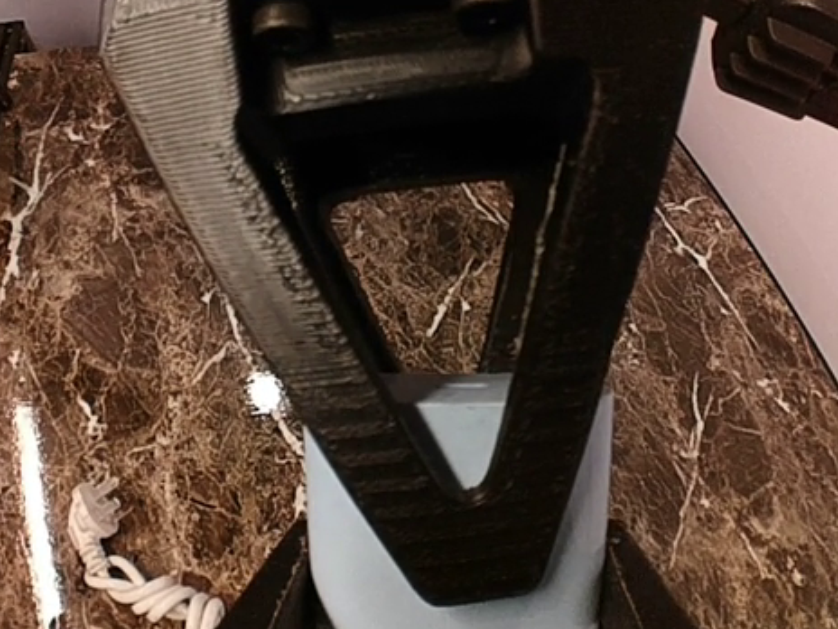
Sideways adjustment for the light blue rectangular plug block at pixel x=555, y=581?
Right by 13 millimetres
